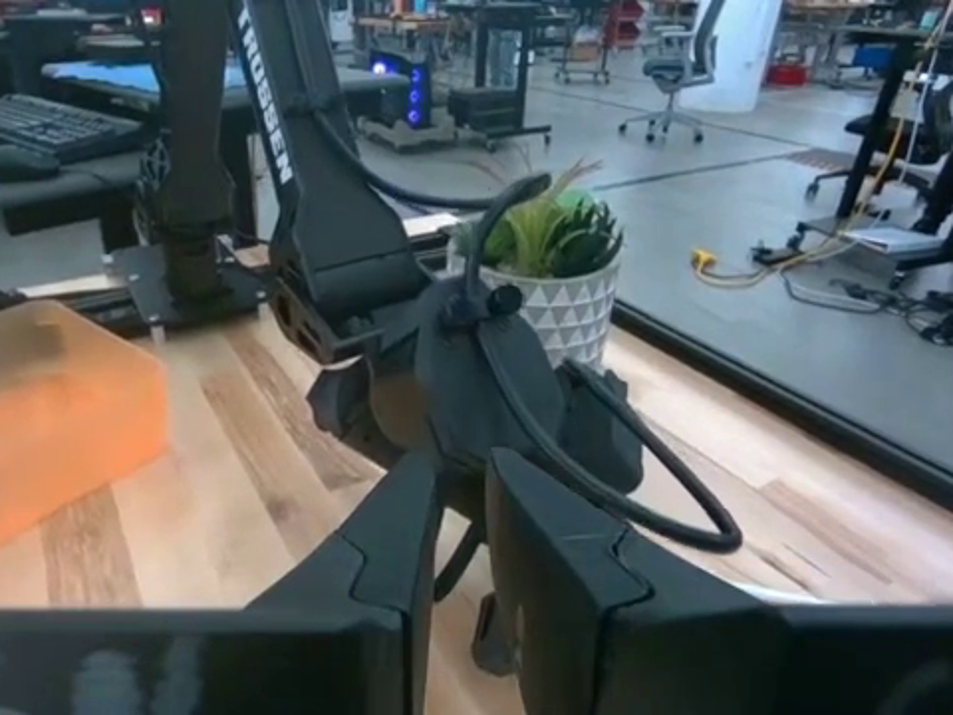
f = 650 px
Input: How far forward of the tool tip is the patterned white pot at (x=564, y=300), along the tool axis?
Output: 342 millimetres or so.
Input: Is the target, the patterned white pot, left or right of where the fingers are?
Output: Right, that's it.
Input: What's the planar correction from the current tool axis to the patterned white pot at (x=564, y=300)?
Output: Move 106 millimetres right and 64 millimetres down.
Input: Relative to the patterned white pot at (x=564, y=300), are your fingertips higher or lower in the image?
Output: The fingertips are lower in the image.
